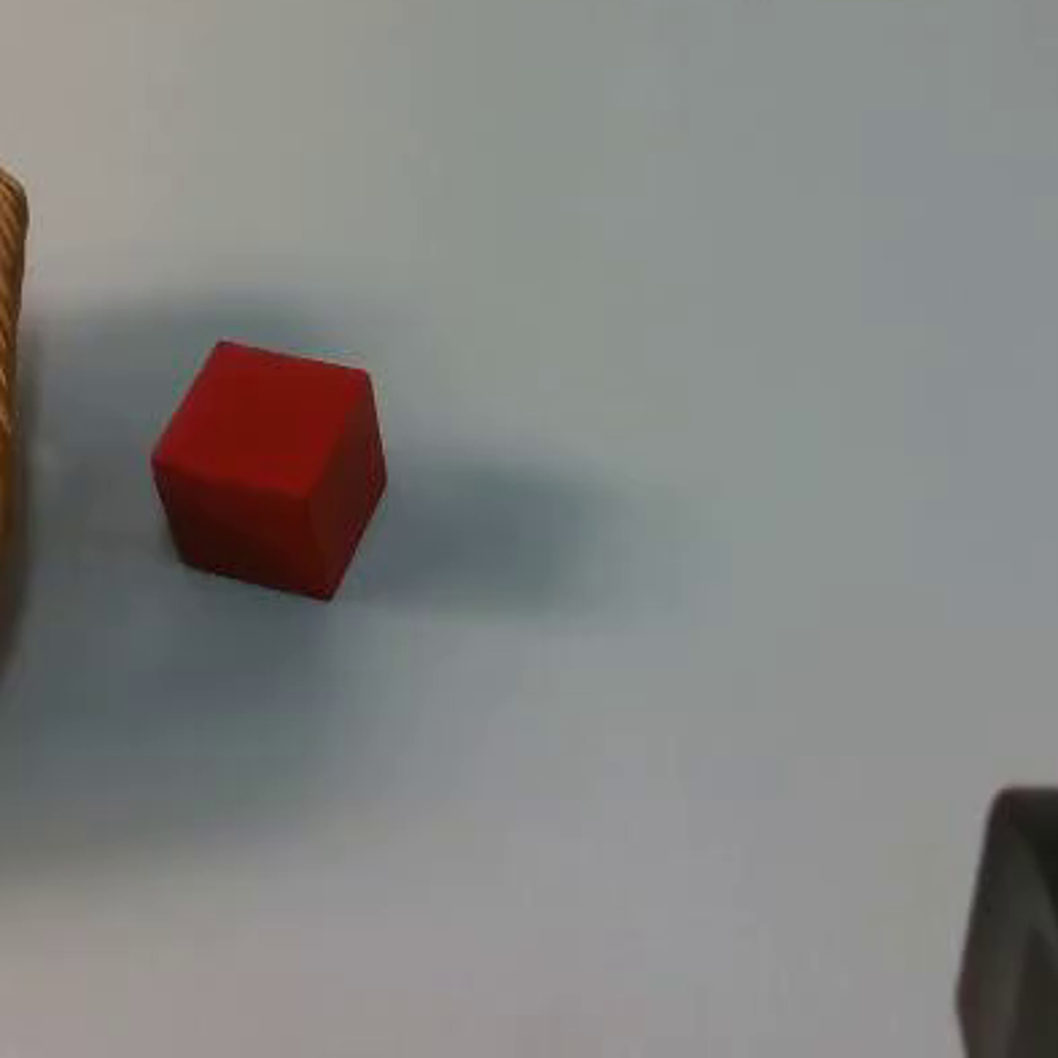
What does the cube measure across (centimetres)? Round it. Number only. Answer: 7
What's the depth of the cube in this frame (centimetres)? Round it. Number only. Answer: 46
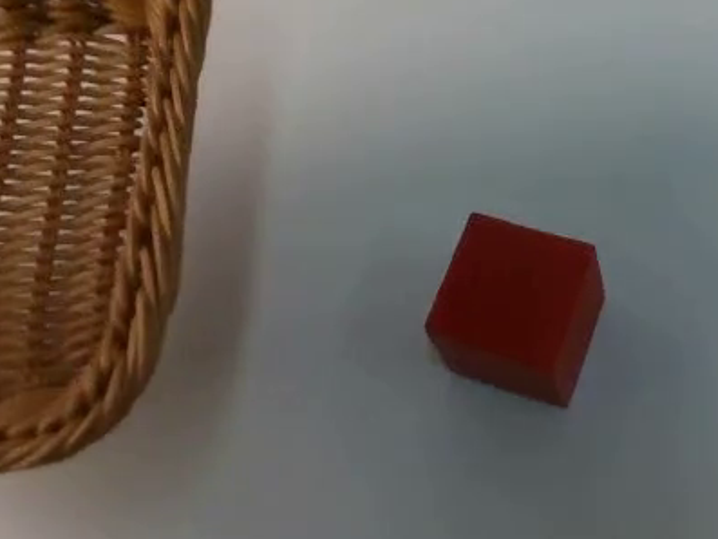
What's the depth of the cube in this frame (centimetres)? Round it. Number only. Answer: 39
